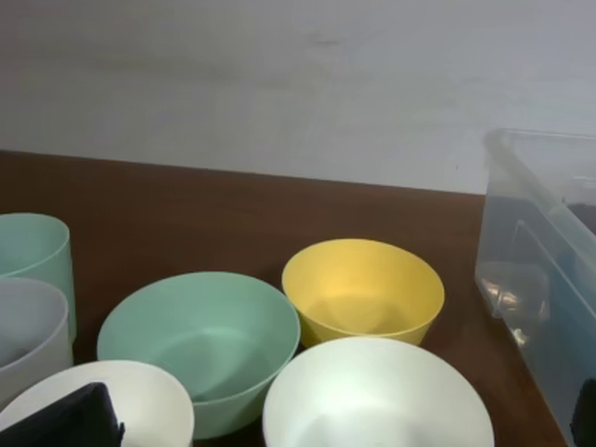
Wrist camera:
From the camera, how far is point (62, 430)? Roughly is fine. The camera sees point (62, 430) at a depth of 3 inches.
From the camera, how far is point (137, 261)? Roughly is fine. The camera sees point (137, 261) at a depth of 18 inches.
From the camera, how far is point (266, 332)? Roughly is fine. The camera sees point (266, 332) at a depth of 13 inches.
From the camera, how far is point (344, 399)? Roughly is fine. The camera sees point (344, 399) at a depth of 11 inches.
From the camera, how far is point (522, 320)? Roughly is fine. The camera sees point (522, 320) at a depth of 13 inches.
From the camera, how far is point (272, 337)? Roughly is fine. The camera sees point (272, 337) at a depth of 13 inches.
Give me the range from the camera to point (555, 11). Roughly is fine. From the lens, point (555, 11) is about 20 inches away.
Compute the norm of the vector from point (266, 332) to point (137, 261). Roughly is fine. Point (137, 261) lies at a distance from point (266, 332) of about 7 inches.
